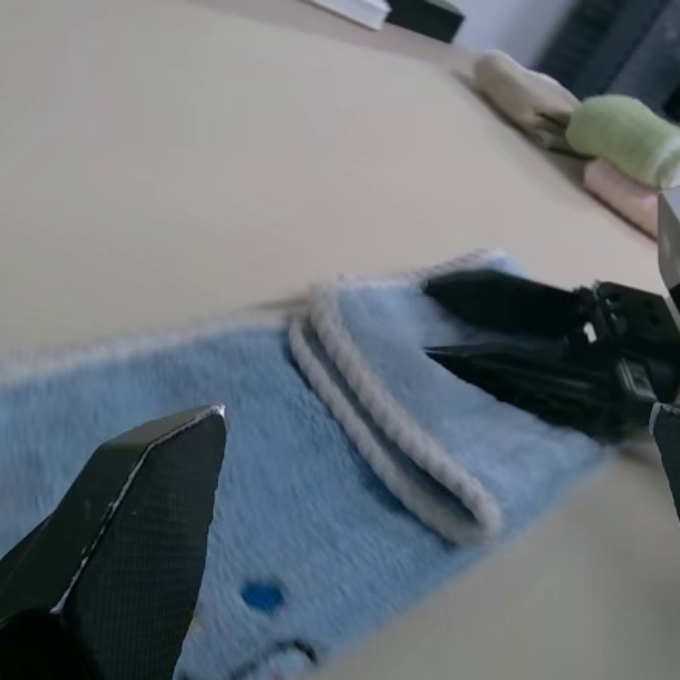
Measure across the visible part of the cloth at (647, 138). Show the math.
Physical size ≈ 6.4 cm
Edge pixels: (630, 175), (658, 116)
Size in the image = √((658 − 630)² + (175 − 116)²) = 65 px
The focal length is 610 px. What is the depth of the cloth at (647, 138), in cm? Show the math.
Depth = focal length × physical size ÷ size in the image = 610 × 6.4 ÷ 65 = 60.1 cm
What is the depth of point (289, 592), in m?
0.148
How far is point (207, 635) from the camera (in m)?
0.131
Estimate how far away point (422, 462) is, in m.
0.183
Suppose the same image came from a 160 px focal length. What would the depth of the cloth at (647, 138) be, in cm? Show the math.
Depth = focal length × physical size ÷ size in the image = 160 × 6.4 ÷ 65 = 15.8 cm
